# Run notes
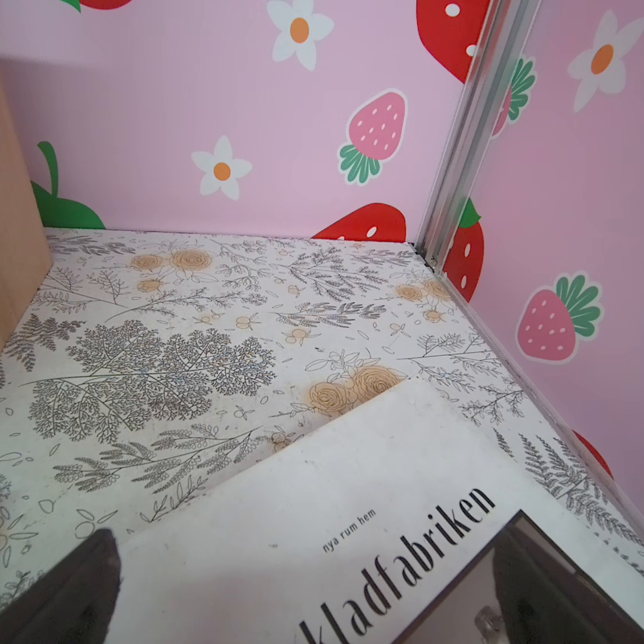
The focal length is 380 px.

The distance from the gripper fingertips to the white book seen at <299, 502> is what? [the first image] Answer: 2.9in.
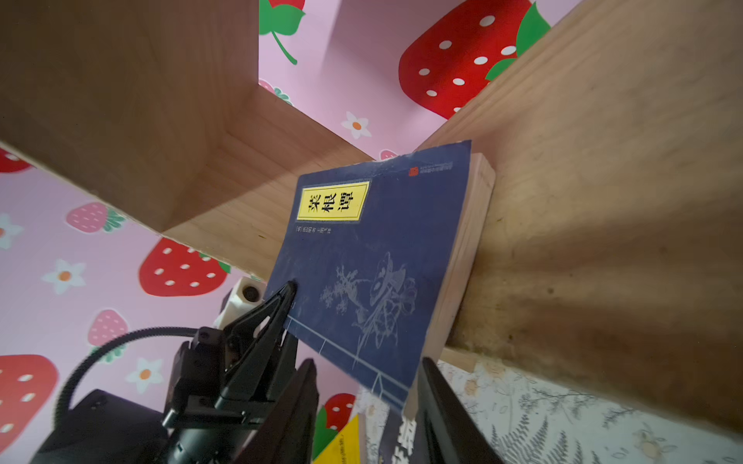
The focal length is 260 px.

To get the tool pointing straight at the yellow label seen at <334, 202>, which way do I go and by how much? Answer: Left 1.0in, up 0.2in.
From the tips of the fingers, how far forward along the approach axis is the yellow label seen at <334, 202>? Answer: 5.6in.
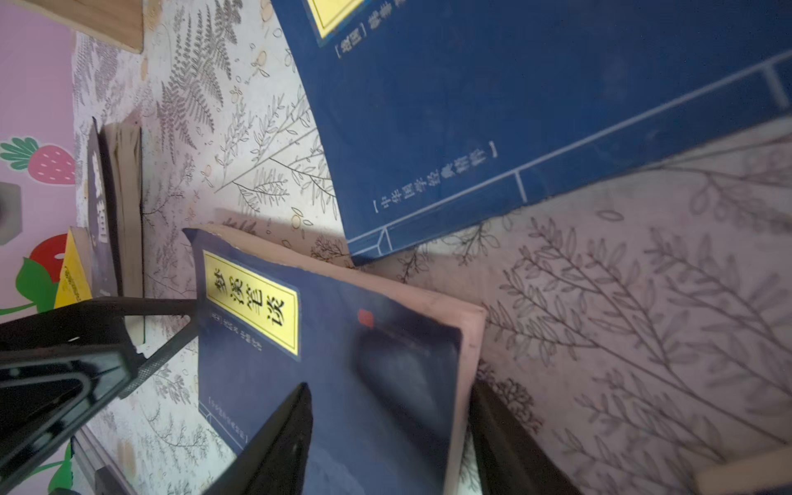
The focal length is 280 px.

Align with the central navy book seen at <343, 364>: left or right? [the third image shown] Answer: Left.
